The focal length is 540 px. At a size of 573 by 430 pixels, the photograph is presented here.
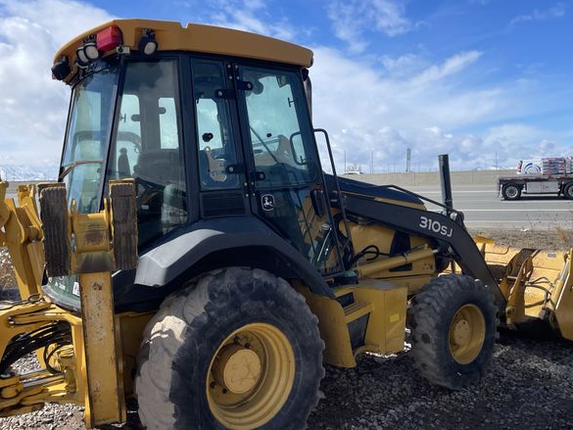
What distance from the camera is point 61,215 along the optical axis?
2.65m

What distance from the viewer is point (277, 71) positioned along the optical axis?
386 centimetres

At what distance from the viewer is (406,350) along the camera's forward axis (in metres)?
5.36

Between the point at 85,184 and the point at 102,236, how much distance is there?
87 centimetres

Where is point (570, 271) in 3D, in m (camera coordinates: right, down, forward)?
(2.92, 0.58, 5.57)

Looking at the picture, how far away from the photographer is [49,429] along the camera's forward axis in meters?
3.80

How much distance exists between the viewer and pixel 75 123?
3734 millimetres

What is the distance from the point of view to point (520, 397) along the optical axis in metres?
4.42

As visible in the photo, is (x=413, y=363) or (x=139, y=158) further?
(x=413, y=363)

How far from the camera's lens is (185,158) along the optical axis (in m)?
3.30

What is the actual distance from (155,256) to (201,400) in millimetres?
812

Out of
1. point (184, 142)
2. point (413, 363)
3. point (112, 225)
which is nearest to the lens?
point (112, 225)

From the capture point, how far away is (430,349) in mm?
4313

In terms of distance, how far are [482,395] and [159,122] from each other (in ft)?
10.9

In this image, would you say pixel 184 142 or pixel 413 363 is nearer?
pixel 184 142

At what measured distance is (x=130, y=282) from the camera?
3.09 m

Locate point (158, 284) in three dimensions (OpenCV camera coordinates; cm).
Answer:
(-67, 36, 282)

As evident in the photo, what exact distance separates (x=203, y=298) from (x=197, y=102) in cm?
124

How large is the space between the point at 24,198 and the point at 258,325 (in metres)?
1.92

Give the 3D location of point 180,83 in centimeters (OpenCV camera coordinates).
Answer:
(-65, -80, 330)

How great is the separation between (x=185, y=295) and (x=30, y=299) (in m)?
1.61

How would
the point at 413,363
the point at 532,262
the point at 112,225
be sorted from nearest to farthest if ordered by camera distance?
the point at 112,225 → the point at 413,363 → the point at 532,262

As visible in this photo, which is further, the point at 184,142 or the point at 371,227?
the point at 371,227
